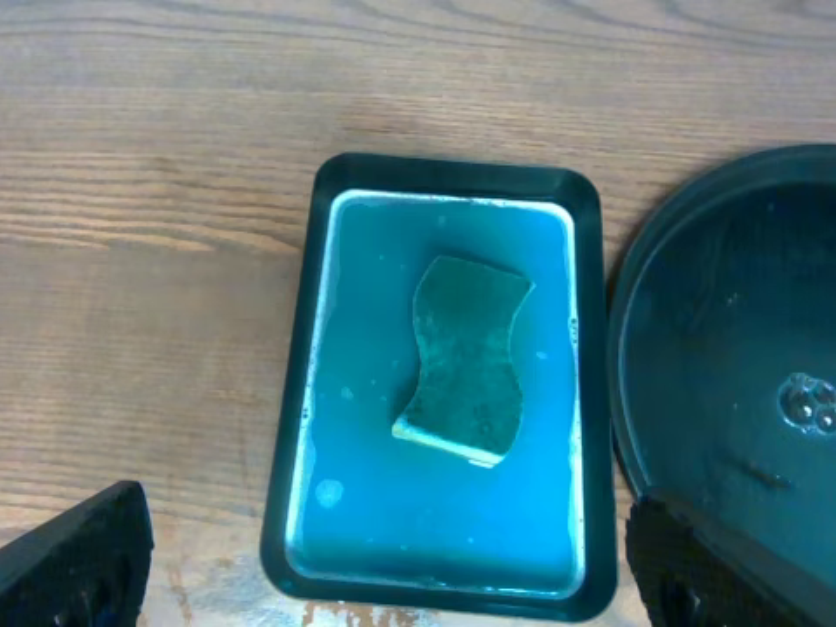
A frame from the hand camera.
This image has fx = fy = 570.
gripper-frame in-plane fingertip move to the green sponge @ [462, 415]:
right by 4.1 cm; down by 12.3 cm
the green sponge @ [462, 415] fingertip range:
23.5 cm
